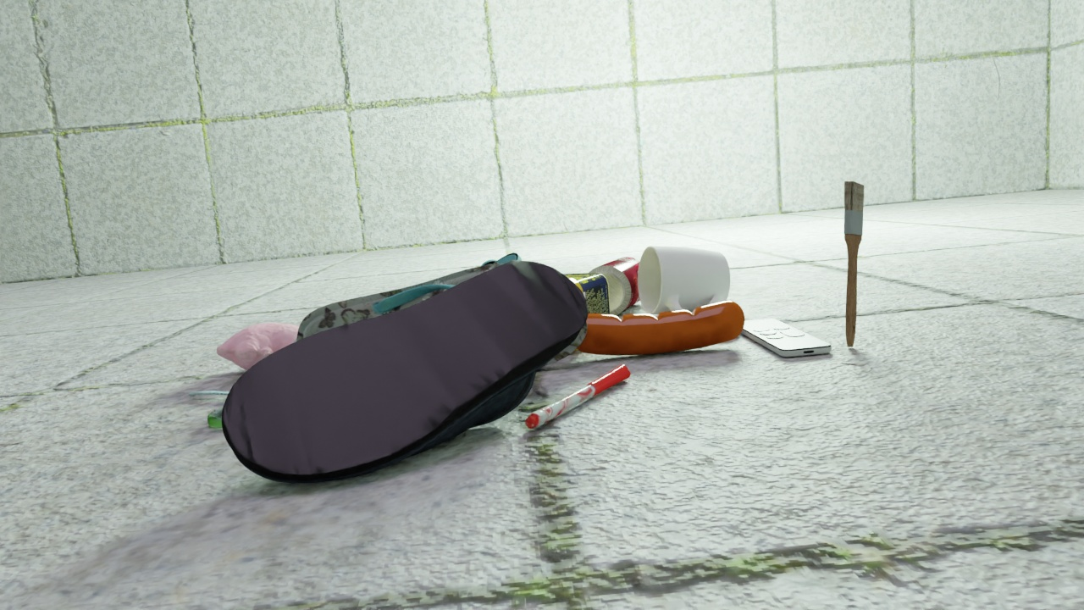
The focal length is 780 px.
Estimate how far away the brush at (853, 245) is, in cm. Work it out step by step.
Edges: (853, 181), (853, 346)
True size across the line of sight ≈ 14.4 cm
Apparent size = 346 - 181 = 165 px
Distance from the camera = focal length × true size / apparent size = 780 × 14.4 / 165 = 68.1 cm
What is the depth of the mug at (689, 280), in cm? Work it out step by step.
Edges: (637, 280), (730, 280)
True size across the line of sight ≈ 10.9 cm
Apparent size = 730 - 637 = 93 px
Distance from the camera = focal length × true size / apparent size = 780 × 10.9 / 93 = 91.4 cm
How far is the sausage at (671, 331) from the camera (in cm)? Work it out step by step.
Edges: (583, 338), (744, 322)
True size across the line of sight ≈ 15.0 cm
Apparent size = √((744 - 583)² + (338 - 322)²) = 162 px
Distance from the camera = focal length × true size / apparent size = 780 × 15.0 / 162 = 72.2 cm
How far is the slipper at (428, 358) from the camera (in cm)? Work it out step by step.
Edges: (227, 443), (587, 307)
True size across the line of sight ≈ 26.8 cm
Apparent size = √((587 - 227)² + (443 - 307)²) = 385 px
Distance from the camera = focal length × true size / apparent size = 780 × 26.8 / 385 = 54.3 cm
